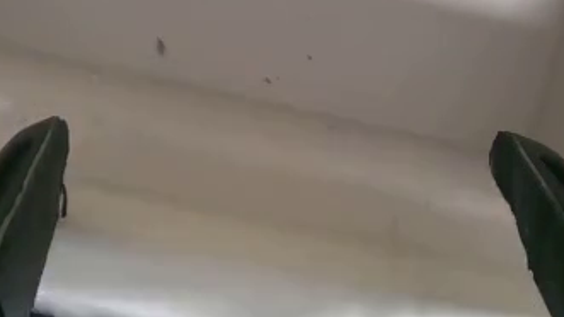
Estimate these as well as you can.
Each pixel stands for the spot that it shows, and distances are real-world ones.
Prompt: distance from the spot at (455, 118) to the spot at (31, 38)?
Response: approx. 209 millimeters

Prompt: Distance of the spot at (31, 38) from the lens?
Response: approx. 264 millimeters

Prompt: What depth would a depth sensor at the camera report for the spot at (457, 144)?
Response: approx. 268 millimeters

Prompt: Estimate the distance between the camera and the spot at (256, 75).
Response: approx. 271 millimeters

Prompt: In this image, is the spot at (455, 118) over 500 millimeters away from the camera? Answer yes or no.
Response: no

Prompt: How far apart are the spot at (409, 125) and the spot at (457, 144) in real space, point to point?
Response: approx. 24 millimeters

